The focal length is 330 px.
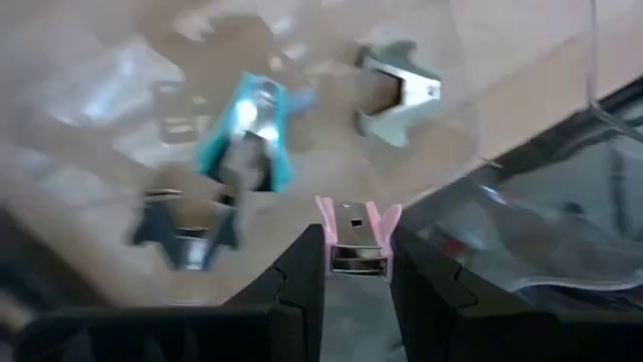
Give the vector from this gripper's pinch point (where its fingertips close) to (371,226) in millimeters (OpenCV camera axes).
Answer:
(5, -5, -5)

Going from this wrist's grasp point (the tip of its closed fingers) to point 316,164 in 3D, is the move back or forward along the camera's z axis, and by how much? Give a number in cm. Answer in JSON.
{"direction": "forward", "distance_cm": 8.7}

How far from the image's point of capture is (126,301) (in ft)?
0.672

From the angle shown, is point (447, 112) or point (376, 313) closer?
point (447, 112)

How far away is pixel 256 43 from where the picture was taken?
0.164m

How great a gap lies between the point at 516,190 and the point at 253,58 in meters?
0.205

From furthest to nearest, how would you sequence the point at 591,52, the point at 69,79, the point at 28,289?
the point at 591,52 > the point at 28,289 > the point at 69,79

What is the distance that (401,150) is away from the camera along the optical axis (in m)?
0.205

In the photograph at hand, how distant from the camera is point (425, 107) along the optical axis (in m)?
0.197

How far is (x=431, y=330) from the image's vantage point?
64mm

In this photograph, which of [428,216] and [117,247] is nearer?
[117,247]

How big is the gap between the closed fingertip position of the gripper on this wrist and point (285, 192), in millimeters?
97

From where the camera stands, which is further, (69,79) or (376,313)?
(376,313)

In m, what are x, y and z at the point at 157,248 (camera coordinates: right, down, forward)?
(-0.100, 0.039, 0.195)

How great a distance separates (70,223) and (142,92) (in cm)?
8.6

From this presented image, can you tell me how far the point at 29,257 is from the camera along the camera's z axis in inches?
6.92

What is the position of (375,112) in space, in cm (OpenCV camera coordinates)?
(3.0, -4.2, 19.1)

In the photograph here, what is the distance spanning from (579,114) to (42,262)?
0.351 meters

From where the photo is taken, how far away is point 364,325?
22.9cm

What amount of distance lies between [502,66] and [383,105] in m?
0.080

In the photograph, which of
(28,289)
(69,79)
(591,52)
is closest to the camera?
(69,79)

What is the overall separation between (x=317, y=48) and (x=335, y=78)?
0.71 inches

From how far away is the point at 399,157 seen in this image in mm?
207

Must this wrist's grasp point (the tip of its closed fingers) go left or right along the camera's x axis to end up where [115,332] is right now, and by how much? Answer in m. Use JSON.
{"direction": "left", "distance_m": 0.033}

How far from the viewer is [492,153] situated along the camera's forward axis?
222 millimetres

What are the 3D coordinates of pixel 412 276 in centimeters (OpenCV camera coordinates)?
(2.0, 2.1, 7.2)

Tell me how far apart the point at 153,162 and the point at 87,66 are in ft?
0.174
